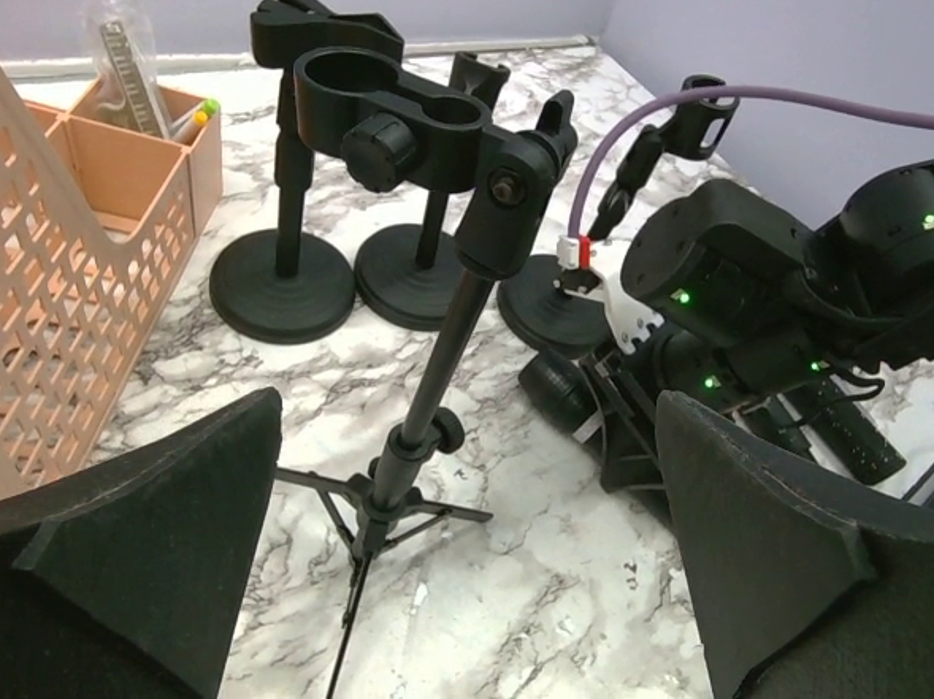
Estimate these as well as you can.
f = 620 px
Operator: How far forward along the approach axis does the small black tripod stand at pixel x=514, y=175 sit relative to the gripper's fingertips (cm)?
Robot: 4.5
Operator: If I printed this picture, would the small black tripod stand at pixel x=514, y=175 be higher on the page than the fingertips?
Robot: yes
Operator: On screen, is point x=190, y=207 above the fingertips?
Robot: yes
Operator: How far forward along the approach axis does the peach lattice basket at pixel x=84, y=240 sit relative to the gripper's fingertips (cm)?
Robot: 15.2
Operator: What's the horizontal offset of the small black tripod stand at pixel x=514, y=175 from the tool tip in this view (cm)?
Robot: right: 1.1
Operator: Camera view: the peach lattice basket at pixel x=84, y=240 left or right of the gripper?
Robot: left
